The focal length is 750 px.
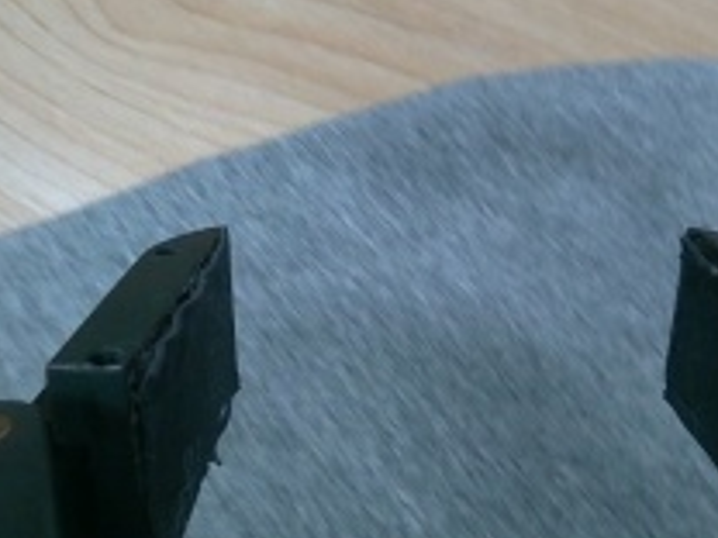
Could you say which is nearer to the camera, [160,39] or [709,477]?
[709,477]

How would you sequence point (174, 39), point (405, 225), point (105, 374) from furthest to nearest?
1. point (174, 39)
2. point (405, 225)
3. point (105, 374)

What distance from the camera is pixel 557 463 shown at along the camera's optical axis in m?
0.128

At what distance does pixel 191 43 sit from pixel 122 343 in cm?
12.2

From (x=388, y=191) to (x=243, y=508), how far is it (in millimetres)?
65

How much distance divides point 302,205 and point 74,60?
0.230 ft

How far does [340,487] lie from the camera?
0.418ft

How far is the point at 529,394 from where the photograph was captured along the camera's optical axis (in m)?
0.133

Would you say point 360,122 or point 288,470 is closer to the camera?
point 288,470

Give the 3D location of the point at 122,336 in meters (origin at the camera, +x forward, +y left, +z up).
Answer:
(0.072, 0.022, -0.006)

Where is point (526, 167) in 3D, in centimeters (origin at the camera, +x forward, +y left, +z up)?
(15.2, -3.4, 2.1)

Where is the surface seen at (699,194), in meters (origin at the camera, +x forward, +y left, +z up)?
(0.149, -0.069, 0.015)

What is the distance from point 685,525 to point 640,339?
0.106 feet

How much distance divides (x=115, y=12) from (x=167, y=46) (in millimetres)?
18

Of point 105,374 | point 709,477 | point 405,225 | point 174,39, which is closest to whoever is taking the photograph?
point 105,374

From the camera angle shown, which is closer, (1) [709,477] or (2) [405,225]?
(1) [709,477]

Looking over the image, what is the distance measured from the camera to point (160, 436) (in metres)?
0.074

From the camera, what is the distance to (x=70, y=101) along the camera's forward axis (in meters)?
0.168

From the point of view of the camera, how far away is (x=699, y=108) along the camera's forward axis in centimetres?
15.6

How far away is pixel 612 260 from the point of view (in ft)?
0.471

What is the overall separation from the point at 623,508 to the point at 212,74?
0.406ft

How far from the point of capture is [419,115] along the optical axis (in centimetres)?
15.4

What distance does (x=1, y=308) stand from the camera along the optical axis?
0.447 feet
